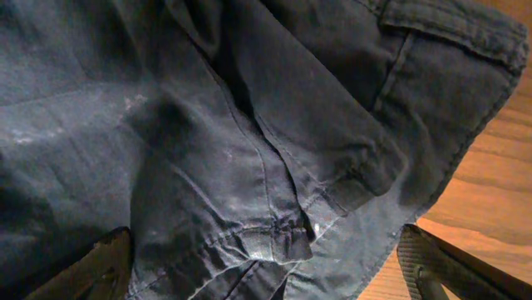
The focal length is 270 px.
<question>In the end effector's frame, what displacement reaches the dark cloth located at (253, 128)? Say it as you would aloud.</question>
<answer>Zero centimetres left; four centimetres up; two centimetres forward.</answer>
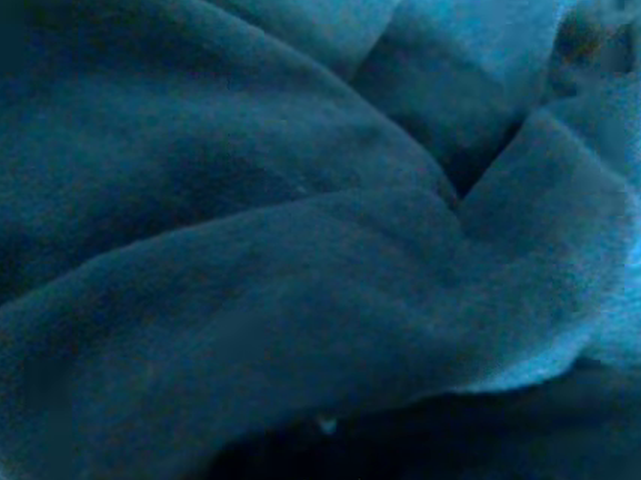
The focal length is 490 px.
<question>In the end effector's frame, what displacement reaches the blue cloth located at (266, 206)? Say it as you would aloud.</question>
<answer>Zero centimetres right; three centimetres up; four centimetres forward.</answer>
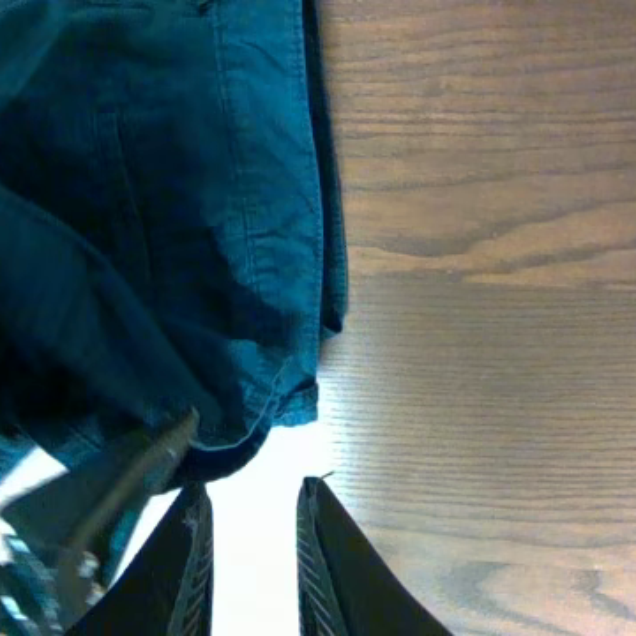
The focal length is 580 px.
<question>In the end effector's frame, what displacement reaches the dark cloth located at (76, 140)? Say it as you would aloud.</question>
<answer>Ten centimetres left; three centimetres up; twenty-five centimetres forward.</answer>
